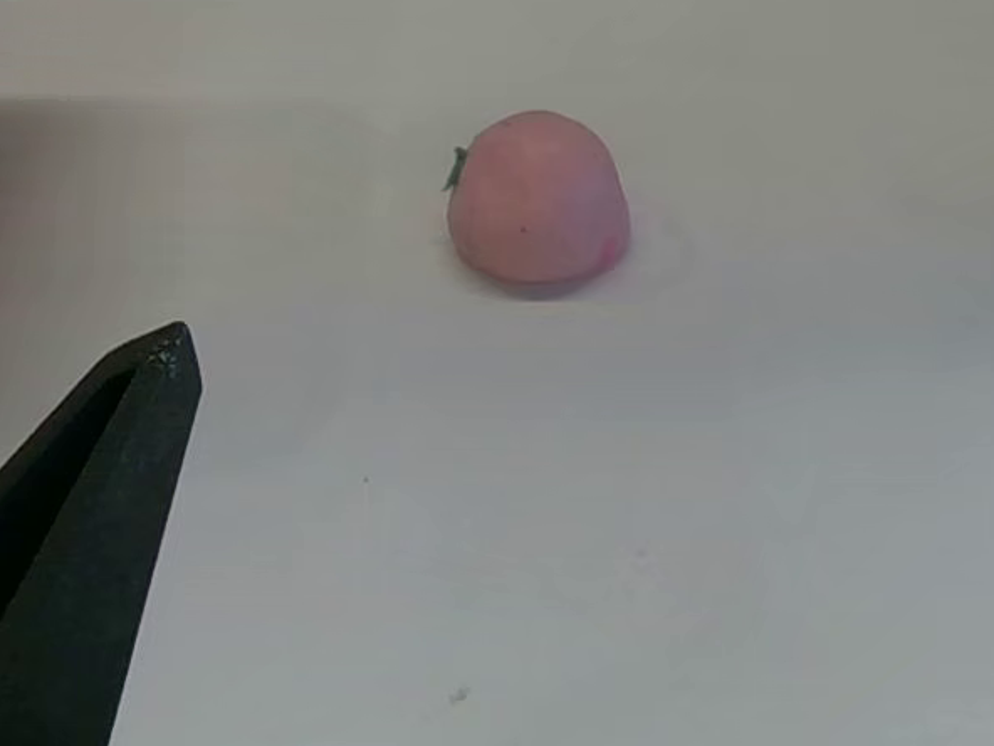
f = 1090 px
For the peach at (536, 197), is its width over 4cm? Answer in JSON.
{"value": true}
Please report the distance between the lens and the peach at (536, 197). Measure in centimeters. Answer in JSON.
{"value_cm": 38.7}
